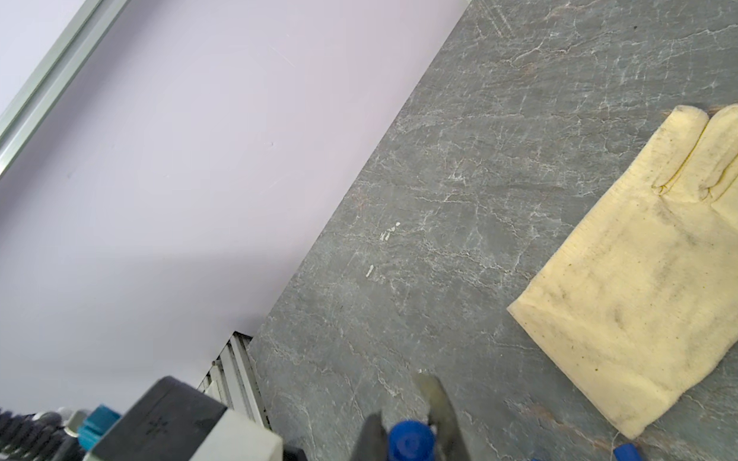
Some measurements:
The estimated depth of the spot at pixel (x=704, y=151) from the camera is 281 millimetres.
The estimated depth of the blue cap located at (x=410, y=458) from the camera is 79 millimetres.
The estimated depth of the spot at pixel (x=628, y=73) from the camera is 373 millimetres.
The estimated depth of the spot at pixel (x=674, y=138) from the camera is 300 millimetres.
